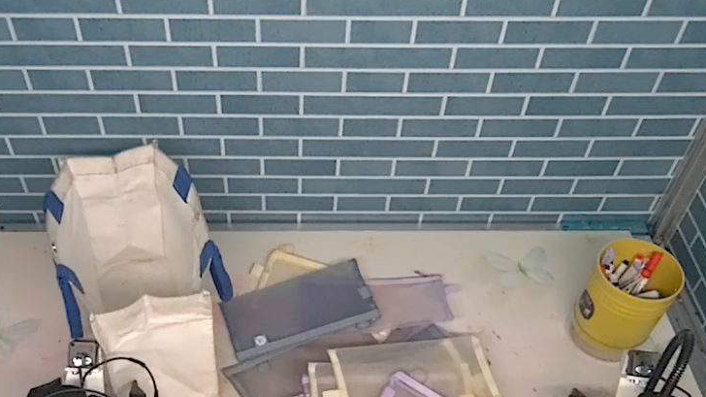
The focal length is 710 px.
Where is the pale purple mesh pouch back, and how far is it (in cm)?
(426, 296), 112.6 cm
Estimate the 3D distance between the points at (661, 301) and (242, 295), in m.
0.607
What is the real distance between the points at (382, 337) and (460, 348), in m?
0.121
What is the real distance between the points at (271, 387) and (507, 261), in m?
0.468
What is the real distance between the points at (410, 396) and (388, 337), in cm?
13.1
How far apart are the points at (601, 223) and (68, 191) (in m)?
0.906
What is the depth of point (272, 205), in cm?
124.1
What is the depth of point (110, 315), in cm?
80.9
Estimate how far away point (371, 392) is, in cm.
95.7
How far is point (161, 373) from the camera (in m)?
0.961
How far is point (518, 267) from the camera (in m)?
1.189
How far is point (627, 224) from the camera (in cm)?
127.3
